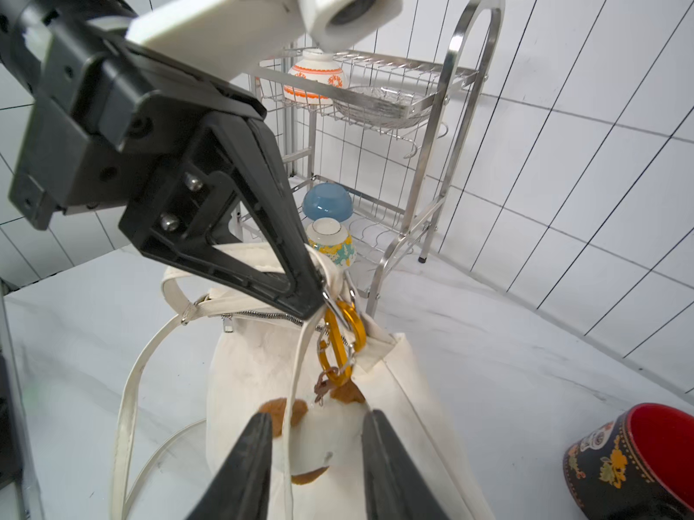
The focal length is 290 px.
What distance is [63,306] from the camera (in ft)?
1.53

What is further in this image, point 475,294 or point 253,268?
point 475,294

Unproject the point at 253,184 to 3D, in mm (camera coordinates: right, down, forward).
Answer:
(-35, -26, 105)

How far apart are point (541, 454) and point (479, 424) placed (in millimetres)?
73

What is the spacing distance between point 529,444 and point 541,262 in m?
0.30

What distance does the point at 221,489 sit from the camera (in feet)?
0.20

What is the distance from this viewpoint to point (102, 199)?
94 millimetres

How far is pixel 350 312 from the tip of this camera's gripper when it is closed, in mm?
45

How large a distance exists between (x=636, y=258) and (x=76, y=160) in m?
0.65

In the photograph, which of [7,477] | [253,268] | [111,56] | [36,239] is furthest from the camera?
[36,239]

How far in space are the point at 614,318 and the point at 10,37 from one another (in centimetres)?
72.6

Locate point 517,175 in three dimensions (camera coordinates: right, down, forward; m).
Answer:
(0.292, -0.137, 0.539)

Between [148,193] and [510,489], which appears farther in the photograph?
[510,489]

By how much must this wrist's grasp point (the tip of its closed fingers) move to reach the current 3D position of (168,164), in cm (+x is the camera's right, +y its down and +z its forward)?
(-5.7, -8.4, 0.7)

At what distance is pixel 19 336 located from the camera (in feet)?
1.36

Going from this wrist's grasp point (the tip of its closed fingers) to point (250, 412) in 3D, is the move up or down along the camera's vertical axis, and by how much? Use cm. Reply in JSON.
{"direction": "down", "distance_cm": 5.6}

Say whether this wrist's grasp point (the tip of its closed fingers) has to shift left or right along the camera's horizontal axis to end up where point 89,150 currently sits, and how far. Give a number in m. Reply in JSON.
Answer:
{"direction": "left", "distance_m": 0.067}

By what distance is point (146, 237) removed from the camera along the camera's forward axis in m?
0.11

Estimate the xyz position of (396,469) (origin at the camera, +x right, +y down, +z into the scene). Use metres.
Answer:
(0.011, 0.046, 0.070)

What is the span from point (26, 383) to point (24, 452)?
0.324 ft

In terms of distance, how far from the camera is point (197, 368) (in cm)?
41.7

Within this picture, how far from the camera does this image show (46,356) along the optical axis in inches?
15.66

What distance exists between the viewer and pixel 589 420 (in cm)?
43.6

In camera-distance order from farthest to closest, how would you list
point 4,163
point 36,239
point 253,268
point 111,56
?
point 36,239 > point 4,163 > point 253,268 > point 111,56

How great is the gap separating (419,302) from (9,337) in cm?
68.9

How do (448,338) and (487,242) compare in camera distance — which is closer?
(448,338)

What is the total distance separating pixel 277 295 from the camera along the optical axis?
0.12 metres
